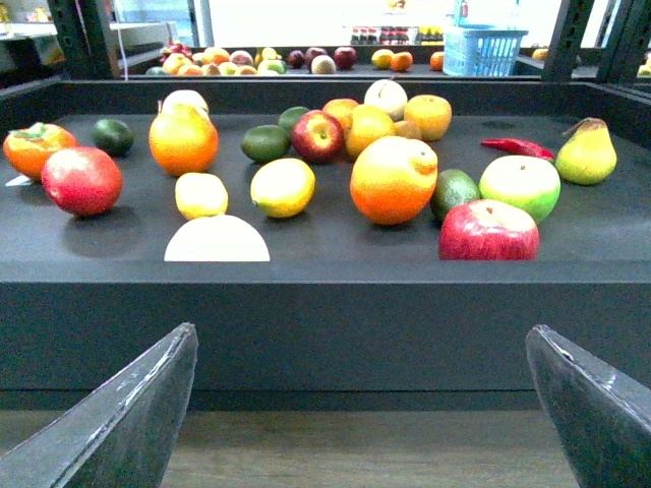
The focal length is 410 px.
Check whether the lemon seen at column 283, row 185 lies right of the TCP. (Y/N) N
The lemon seen at column 283, row 185 is how far from the camera in cm? 46.1
